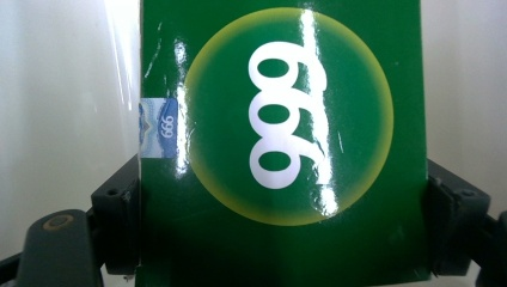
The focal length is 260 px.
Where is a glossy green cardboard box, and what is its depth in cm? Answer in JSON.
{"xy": [282, 152], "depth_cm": 5.9}
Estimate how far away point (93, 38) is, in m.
0.169
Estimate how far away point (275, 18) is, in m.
0.058
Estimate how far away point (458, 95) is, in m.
0.220
